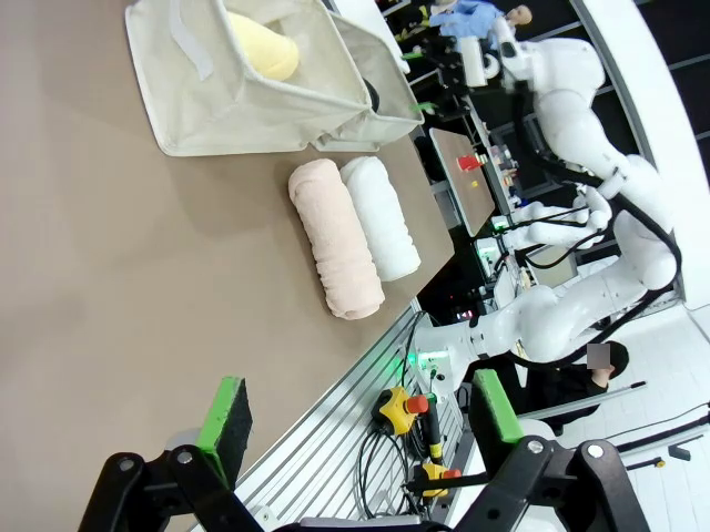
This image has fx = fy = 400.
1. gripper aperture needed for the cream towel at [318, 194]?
2.7 inches
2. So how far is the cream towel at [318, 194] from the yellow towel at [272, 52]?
8.2 inches
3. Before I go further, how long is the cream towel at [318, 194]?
8.4 inches
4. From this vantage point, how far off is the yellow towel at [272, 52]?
18.8 inches
